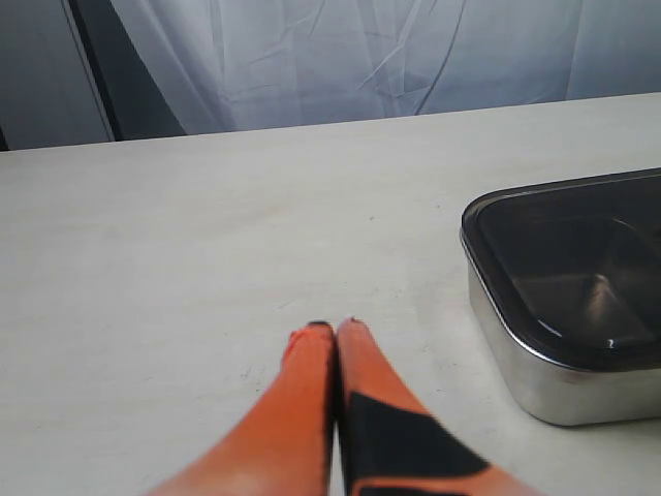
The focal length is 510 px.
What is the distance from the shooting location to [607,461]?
0.28 m

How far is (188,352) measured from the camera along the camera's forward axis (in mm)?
363

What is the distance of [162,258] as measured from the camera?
1.502 feet

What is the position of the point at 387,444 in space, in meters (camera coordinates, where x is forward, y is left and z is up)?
(0.070, -0.008, -0.030)

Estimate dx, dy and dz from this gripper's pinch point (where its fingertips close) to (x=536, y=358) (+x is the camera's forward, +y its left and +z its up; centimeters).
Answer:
(14.5, -10.5, -3.7)

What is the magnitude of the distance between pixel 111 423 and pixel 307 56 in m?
0.55

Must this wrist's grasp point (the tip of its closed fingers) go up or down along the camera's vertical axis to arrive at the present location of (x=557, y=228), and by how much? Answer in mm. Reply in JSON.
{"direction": "up", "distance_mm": 29}

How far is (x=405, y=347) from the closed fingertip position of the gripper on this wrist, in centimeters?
24.3

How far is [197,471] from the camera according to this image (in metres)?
0.06

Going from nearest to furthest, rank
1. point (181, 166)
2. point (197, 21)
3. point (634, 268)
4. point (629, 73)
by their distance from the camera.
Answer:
point (634, 268)
point (181, 166)
point (197, 21)
point (629, 73)

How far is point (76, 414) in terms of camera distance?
32.8 centimetres

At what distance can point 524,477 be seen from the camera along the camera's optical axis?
273 mm

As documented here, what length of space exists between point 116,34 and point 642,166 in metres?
0.76

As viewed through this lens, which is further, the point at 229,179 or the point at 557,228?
the point at 229,179

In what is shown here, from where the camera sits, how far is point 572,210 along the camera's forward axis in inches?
15.19

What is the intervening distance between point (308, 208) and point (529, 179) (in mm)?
230

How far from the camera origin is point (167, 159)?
62.4cm

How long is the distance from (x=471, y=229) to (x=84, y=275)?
32.8 cm

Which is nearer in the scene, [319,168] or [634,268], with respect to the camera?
[634,268]

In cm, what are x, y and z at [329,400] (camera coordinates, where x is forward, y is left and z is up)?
(9.1, 0.0, -3.1)

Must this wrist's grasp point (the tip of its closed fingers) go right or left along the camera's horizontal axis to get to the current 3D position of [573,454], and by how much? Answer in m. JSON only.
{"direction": "right", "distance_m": 0.132}

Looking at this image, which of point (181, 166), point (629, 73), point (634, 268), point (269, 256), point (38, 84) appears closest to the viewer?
point (634, 268)

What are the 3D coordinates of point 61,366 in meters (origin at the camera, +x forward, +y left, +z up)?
(0.363, 0.189, -0.099)

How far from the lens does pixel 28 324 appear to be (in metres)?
0.40

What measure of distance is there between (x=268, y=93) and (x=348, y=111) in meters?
0.12

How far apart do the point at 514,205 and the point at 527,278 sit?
0.06 m

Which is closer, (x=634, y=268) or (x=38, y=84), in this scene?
(x=634, y=268)
